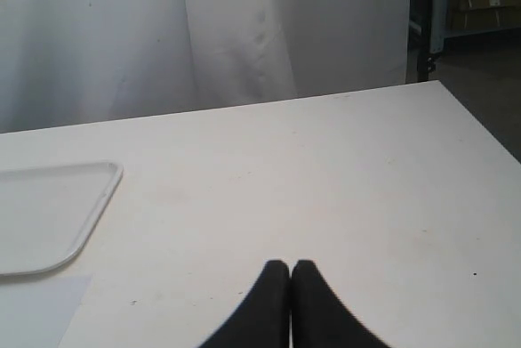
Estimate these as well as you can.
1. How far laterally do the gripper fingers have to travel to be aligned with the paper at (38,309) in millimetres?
201 left
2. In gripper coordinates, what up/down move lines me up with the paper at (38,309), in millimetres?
143 down
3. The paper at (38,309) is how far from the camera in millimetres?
365
